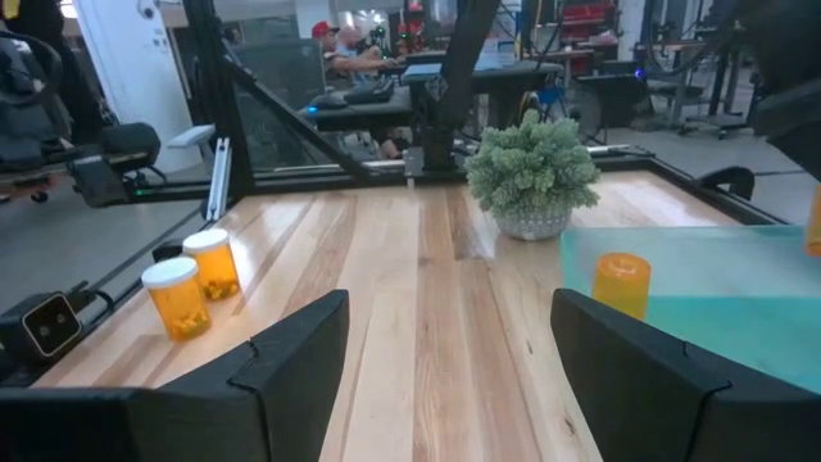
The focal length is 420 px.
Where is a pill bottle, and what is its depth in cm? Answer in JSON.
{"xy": [169, 277], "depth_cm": 35.5}
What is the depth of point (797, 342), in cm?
32.5
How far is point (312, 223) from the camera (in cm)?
62.7
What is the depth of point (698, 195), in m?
0.61
